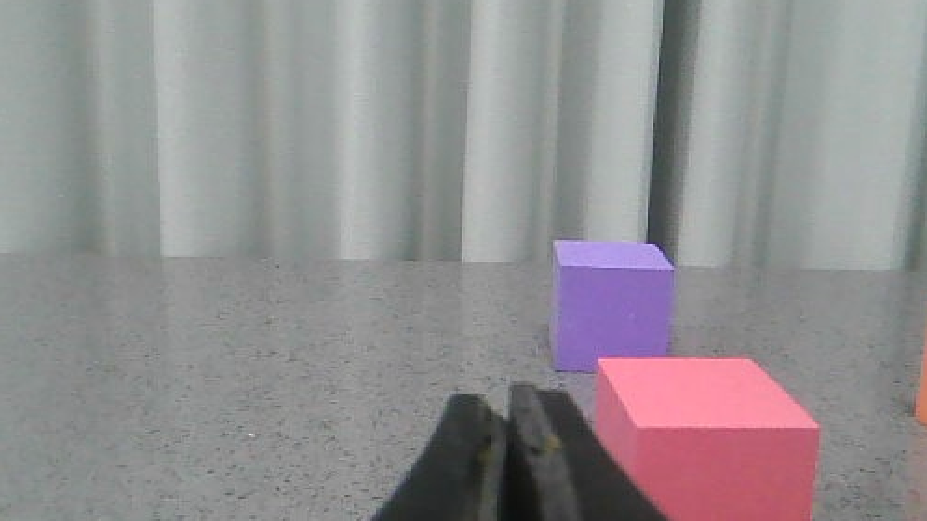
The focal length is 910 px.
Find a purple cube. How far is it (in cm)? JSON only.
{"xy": [611, 287], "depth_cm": 48.4}
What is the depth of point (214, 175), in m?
0.704
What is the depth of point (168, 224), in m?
0.699
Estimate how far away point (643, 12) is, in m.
0.690
